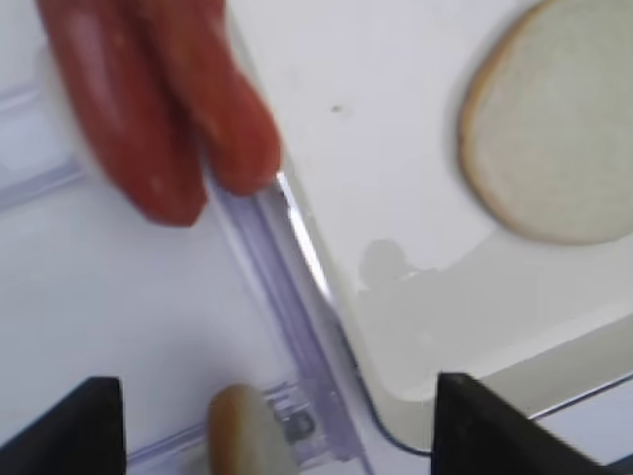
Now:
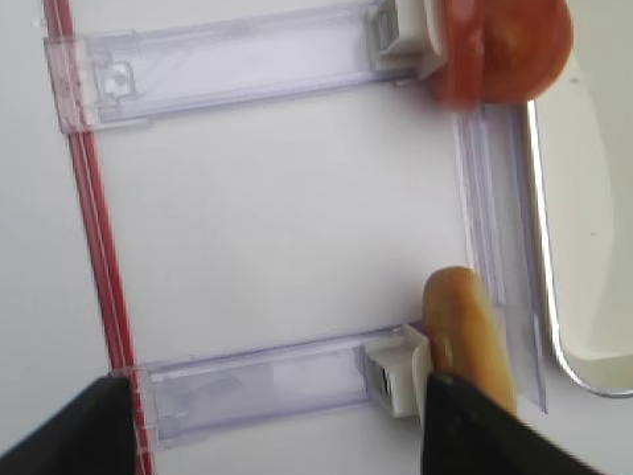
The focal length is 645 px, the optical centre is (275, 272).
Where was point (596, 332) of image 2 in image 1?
[425, 368]
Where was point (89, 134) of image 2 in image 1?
out of view
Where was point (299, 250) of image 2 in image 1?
[73, 374]
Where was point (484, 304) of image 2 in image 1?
[243, 474]
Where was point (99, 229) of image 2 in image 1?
out of view
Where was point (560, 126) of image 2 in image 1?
[333, 165]
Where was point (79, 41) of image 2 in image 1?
out of view
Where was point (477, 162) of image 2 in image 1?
[249, 227]
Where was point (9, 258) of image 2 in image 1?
out of view
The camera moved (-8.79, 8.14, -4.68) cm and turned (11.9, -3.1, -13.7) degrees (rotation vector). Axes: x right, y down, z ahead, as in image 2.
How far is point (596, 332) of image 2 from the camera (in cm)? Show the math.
Match in image 1: (425, 368)
Lens distortion: small
With the camera's turn undone = (425, 368) rotated by (-11.9, 3.1, 13.7) degrees = (427, 553)
Shift in y = 553 − 332 = 221 px
Pixels from centre = 553 − 272 = 281 px
Depth = (focal length × move down − pixels from centre × move ahead) / shift = (645 × 8.14 − 281 × (-4.68)) / 221 = (5250.3 − (-1315.08)) / 221 = 6565.38 / 221 = 29.7 cm
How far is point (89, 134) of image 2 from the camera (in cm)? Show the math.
Match in image 1: out of view, so can't triangulate
Depth by eye ≈ 27.6 cm
